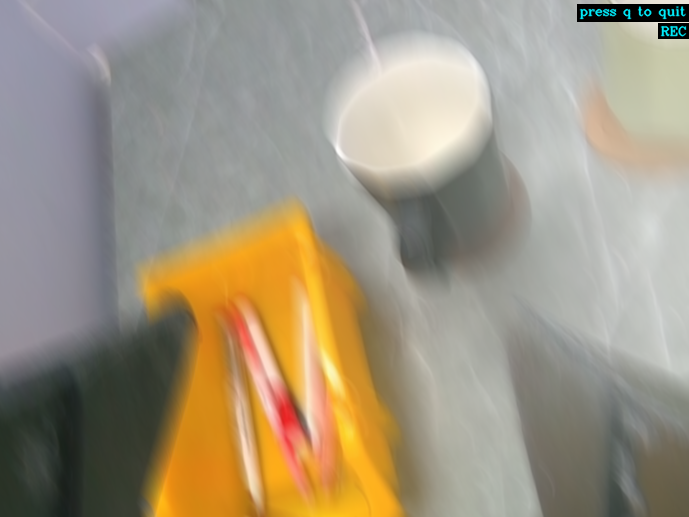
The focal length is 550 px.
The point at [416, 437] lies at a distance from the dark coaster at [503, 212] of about fifteen centimetres.
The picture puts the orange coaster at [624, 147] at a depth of thirty-four centimetres.
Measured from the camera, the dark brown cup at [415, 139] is thirty-one centimetres away.
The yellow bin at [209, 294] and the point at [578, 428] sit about thirty-one centimetres from each other.
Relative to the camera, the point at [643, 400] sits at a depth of eight centimetres.
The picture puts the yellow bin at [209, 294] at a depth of thirty-eight centimetres.
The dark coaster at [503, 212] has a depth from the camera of thirty-four centimetres.
